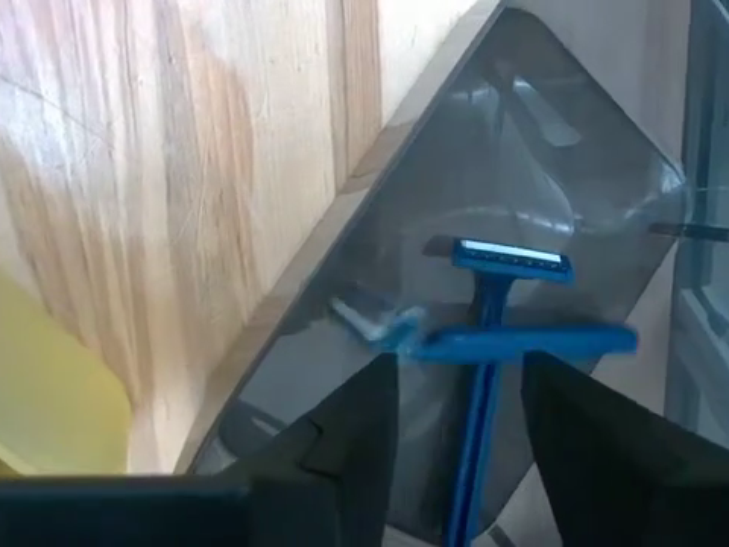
Robot: what's my move to the grey tray at pixel <539, 167> in my own frame, on all axes?
Answer:
3.2 centimetres to the right; 3.2 centimetres up; 8.4 centimetres forward
